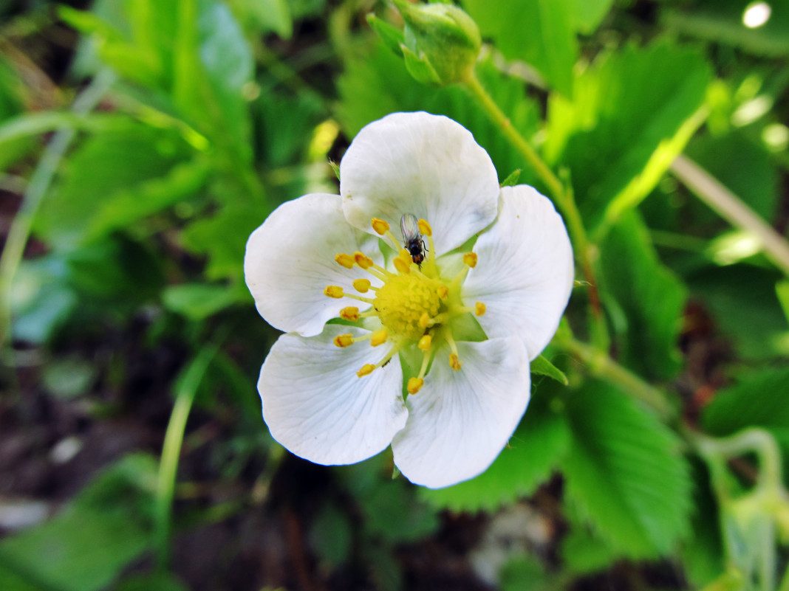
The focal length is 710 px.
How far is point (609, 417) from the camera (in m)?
0.053
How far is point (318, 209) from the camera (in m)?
0.039
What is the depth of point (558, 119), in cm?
5.5
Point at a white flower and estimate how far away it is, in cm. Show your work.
Pixel: (408, 305)
Opposite edges: (360, 460), (459, 125)
Apparent size = √((459 − 360)² + (460 − 125)²) = 349 px
True size ≈ 1.9 cm
Depth = focal length × true size / apparent size = 710 × 1.9 / 349 = 3.9 cm
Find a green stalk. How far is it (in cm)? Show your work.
Pixel: (559, 201)
Opposite edges: (472, 71), (609, 343)
Apparent size = √((609 − 472)² + (343 − 71)²) = 305 px
True size ≈ 1.8 cm
Depth = focal length × true size / apparent size = 710 × 1.8 / 305 = 4.2 cm
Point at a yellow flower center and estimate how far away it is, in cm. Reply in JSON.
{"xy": [405, 302], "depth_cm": 4.0}
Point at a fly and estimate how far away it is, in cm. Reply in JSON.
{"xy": [413, 238], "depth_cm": 4.0}
